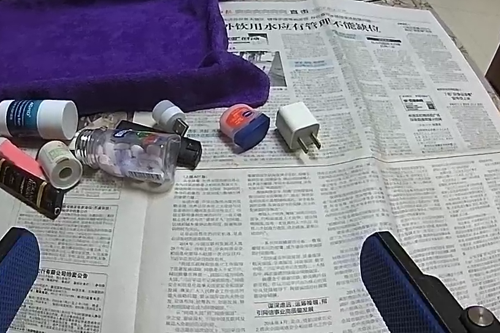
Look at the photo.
If this photo were printed on clear film and viewed from the front, would the white charger be on the left or right of the pink tube?
Answer: right
Is the pink tube most distant from the right or left edge of the photo?
Answer: right
If this photo were rotated 90 degrees clockwise, would the purple towel at [106, 45] end up nearer the top or bottom?
Answer: top
